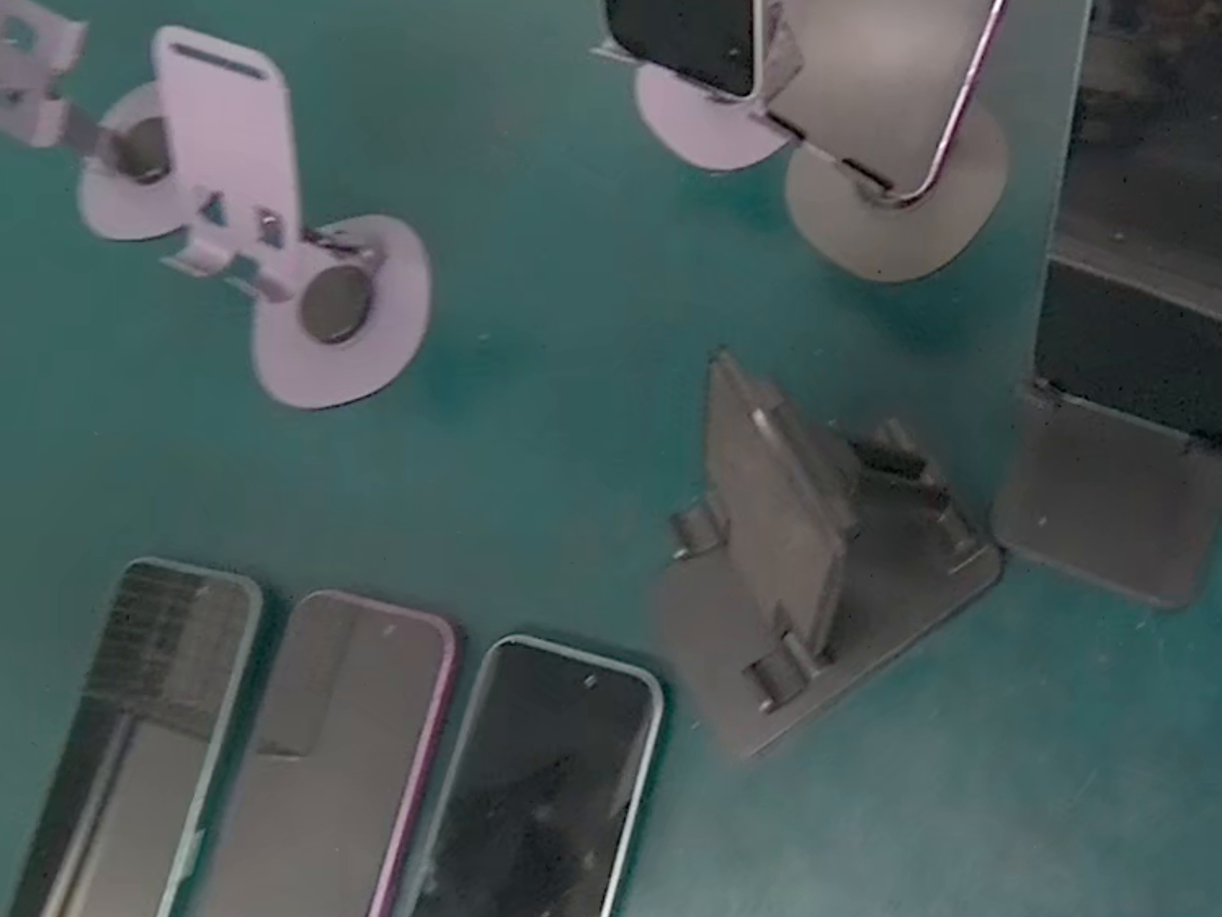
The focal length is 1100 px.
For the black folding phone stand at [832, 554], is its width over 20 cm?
no
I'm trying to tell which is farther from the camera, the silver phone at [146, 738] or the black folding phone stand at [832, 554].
the silver phone
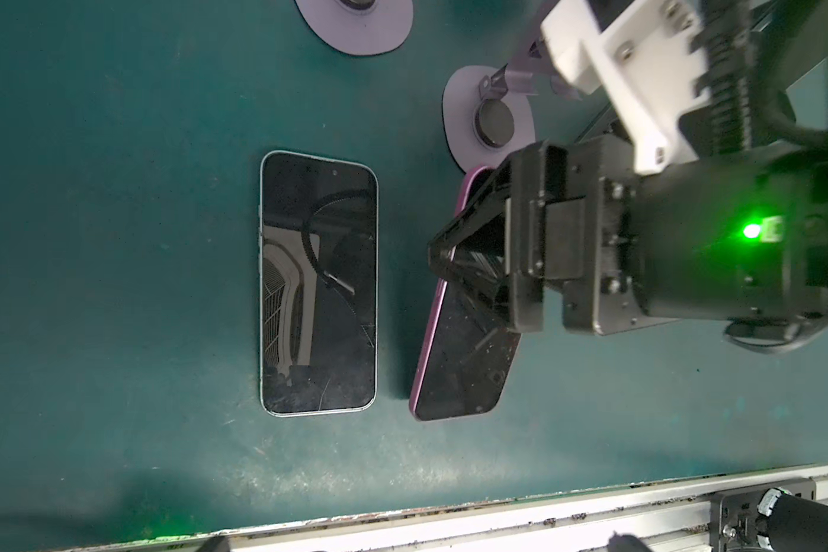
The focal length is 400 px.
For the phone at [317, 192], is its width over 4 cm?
yes
